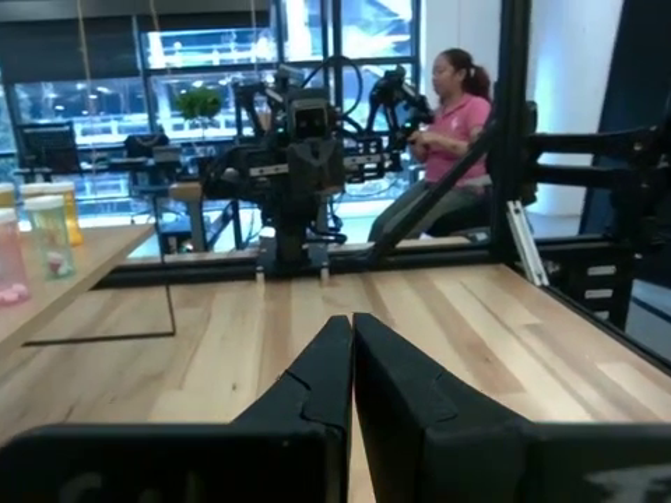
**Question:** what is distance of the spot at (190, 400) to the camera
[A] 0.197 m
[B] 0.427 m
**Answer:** B

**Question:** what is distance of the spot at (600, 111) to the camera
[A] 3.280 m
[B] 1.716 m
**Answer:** A

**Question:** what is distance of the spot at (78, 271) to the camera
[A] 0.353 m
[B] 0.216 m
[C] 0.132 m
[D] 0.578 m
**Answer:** A

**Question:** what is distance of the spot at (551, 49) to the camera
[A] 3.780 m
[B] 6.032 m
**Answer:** A

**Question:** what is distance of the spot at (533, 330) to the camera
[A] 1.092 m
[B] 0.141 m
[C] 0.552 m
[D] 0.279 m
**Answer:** C

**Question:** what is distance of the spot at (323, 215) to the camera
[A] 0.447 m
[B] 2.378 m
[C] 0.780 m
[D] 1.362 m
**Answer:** C

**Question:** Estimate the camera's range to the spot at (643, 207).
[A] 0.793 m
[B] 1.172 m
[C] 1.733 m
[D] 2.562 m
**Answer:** A

